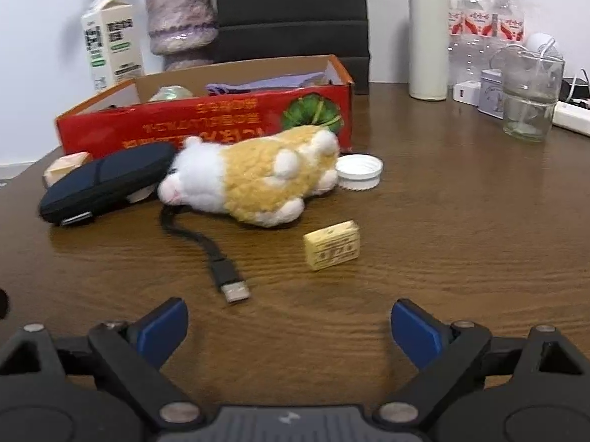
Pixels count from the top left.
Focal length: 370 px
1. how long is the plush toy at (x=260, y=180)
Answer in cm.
~13.4 cm
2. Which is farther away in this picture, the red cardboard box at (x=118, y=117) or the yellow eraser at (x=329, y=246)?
the red cardboard box
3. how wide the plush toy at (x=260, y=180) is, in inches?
~2.2 in
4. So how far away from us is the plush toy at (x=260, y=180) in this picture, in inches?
~9.1 in
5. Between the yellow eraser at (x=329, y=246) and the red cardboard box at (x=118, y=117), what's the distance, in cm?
~26.3 cm
